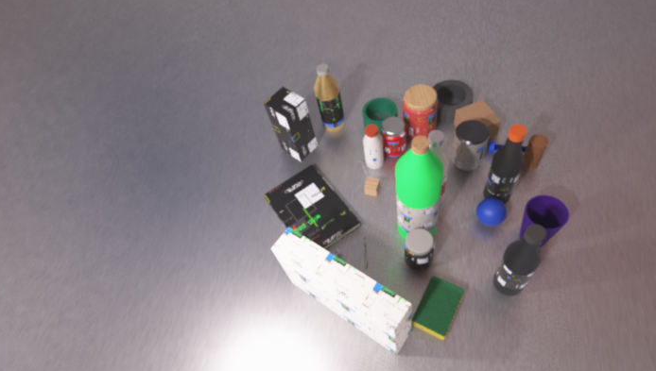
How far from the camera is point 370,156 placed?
106.1 centimetres

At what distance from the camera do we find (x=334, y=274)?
76.3cm

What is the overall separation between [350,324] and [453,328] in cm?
20.9

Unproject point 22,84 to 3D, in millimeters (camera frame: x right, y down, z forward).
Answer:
(-1139, -377, 1556)

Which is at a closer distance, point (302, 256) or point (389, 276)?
point (302, 256)

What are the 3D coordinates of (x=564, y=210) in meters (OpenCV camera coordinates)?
(0.468, 0.051, 0.854)

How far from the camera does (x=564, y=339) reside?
2.690ft

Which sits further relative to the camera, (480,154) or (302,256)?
(480,154)

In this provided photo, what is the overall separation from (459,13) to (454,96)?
1.207ft

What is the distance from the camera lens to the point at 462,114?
108.6 centimetres

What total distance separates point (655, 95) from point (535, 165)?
1.264 feet

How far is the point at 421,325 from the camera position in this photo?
84.3cm

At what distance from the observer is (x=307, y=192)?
3.528 ft

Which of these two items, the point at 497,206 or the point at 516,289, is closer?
the point at 516,289

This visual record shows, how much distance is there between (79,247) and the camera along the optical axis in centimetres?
111.0

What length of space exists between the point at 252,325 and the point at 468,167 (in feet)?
2.058

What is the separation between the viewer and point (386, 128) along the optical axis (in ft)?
3.425
